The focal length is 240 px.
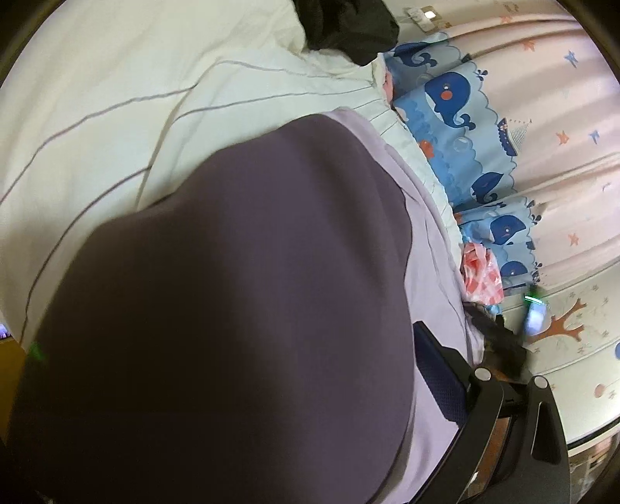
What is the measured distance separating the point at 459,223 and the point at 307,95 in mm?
998

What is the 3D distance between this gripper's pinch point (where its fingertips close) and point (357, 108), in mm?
640

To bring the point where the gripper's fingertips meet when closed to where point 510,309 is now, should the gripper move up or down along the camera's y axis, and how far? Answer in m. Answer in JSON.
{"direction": "down", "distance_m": 0.365}

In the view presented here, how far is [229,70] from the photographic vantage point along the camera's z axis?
181 mm

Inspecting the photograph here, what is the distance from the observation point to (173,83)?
0.405 ft

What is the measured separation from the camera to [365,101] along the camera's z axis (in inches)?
24.33

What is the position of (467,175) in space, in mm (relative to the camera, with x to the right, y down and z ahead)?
(773, -413, 948)

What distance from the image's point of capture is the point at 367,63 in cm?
57.0

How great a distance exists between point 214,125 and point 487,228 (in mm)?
1249

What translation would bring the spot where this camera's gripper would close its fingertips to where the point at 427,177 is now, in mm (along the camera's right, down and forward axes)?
(465, -359, 702)

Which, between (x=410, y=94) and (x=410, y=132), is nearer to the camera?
(x=410, y=94)

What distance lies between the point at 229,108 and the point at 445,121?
1.043 m

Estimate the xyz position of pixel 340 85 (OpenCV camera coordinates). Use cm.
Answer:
(8.0, -48.0, 53.1)

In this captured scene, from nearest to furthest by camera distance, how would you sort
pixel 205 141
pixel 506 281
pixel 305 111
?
1. pixel 205 141
2. pixel 305 111
3. pixel 506 281

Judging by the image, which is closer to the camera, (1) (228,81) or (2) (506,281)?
(1) (228,81)

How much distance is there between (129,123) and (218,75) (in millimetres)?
119

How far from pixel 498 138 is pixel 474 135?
0.443 ft

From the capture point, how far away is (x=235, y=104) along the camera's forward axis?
184 mm

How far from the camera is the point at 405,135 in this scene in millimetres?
806

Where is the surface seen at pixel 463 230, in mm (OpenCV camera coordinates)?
(754, -142, 1008)

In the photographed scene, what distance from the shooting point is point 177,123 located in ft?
0.422

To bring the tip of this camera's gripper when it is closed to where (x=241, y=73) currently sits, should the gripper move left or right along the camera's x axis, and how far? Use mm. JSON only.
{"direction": "left", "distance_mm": 79}

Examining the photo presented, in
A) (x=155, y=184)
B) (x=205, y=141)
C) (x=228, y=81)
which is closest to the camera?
(x=155, y=184)

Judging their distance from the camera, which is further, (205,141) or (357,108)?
(357,108)

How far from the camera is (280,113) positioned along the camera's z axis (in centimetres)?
26.8

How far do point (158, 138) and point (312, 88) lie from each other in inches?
16.37

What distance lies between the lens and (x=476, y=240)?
101.0 centimetres
